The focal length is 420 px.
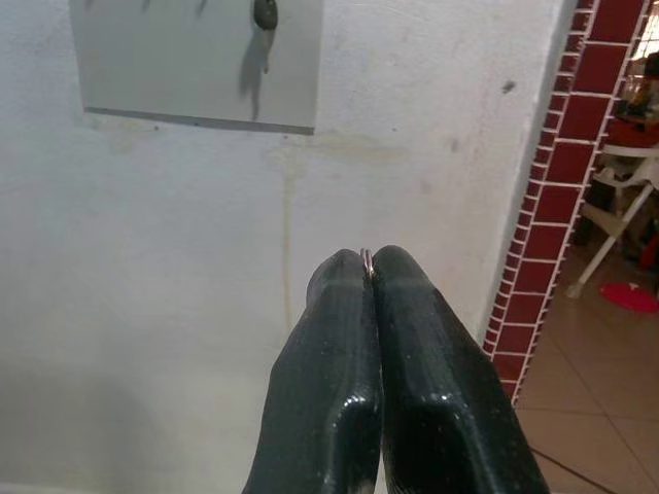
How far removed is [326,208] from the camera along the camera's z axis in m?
0.549

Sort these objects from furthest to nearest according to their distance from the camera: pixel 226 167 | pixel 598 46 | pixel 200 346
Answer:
pixel 200 346, pixel 226 167, pixel 598 46

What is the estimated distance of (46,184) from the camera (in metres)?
0.563

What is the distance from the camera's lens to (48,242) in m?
0.596

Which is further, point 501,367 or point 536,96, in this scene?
point 501,367

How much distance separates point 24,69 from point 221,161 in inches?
10.21

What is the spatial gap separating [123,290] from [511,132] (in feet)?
1.891

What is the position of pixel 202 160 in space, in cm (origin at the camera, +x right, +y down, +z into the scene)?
(-16.3, -11.1, 53.7)

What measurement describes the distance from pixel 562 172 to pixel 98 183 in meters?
0.590

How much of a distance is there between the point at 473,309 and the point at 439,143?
24.1 cm

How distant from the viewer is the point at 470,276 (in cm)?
57.4

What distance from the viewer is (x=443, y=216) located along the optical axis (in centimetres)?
54.5

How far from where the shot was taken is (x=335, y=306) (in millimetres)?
70

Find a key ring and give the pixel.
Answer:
(365, 256)

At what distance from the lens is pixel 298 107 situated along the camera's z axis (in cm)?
50.2

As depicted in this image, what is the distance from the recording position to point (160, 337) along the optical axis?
64.6 centimetres

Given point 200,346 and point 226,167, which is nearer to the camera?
point 226,167

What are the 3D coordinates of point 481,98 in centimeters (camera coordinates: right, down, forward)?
(18.0, -17.4, 48.8)
